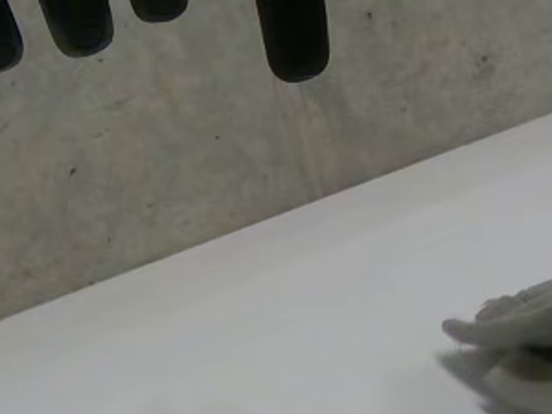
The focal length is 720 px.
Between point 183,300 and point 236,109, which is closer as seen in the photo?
point 183,300

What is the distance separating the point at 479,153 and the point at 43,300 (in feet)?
1.368

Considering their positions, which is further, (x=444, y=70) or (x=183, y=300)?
(x=444, y=70)

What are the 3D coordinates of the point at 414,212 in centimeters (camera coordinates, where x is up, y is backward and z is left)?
(-0.5, -53.8, -10.4)

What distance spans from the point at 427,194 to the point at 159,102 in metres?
0.246

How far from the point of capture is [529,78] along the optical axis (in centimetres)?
75.8

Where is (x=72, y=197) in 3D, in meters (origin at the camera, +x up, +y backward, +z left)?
(0.007, -0.625, 0.174)

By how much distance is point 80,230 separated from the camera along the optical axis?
629mm

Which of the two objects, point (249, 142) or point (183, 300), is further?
point (249, 142)

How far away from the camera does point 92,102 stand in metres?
0.622

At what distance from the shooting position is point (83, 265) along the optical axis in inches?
24.91

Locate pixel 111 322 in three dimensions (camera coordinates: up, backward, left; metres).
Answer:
(-0.081, -0.499, 0.114)

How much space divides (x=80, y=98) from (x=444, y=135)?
0.356 m

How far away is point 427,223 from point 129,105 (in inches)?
11.18

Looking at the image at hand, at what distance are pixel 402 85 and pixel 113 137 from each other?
0.283m

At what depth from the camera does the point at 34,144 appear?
610 millimetres

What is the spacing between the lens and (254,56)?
2.171ft

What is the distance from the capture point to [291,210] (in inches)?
26.82

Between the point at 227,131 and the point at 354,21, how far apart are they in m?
0.161

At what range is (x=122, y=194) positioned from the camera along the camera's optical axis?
0.638 m

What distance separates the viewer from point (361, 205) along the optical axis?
0.618 m
